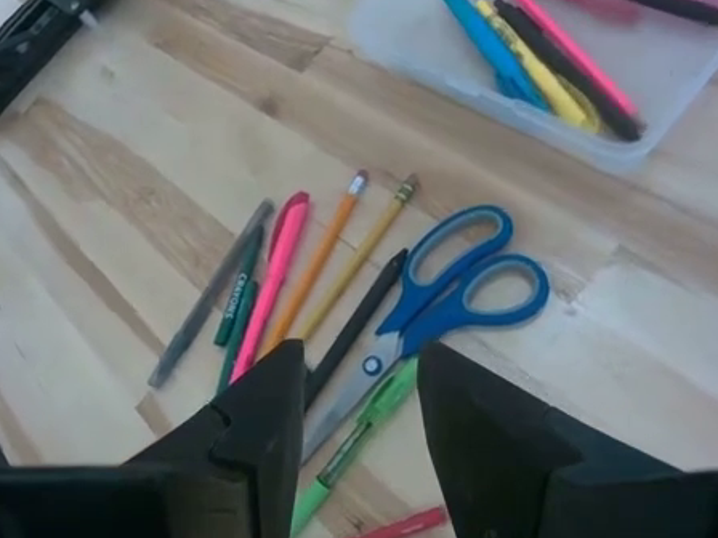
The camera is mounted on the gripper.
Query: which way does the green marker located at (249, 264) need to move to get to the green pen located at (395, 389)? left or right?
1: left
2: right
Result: 2
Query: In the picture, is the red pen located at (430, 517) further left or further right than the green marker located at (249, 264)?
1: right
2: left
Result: 1
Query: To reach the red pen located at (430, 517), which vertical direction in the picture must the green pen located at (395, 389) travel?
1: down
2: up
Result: 1
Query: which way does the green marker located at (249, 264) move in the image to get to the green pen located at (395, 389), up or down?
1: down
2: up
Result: 1
